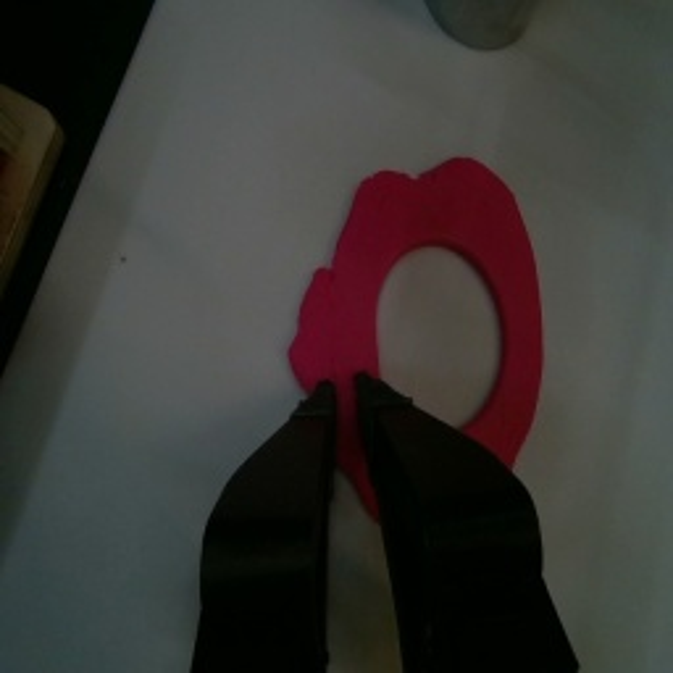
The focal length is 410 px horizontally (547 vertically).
Operator: Camera-to-pixel 203,400 range (mm)? A rough figure will do. Tell me briefly.
Robot: 143 mm.
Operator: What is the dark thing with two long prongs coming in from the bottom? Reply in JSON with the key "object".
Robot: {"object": "gripper"}
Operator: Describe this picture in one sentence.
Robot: A black gripper reaches over a flat, pinkish-red ring with an uneven edge and an oval hole, lying on a white surface in dim light.
Operator: Give me the difference in range between pixel 440,51 and the point @ 185,343, the first being farther. Give it in mm. A rough figure will do. Tell me briefly.
Robot: Estimated 27 mm.
Operator: Pixel 106,371 is how far from the camera (mm)? A rough figure will do. Tell me briefly.
Robot: 140 mm from the camera.
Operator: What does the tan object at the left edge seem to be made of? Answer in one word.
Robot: Wood
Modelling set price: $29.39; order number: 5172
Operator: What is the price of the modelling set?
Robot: It is $29.39.
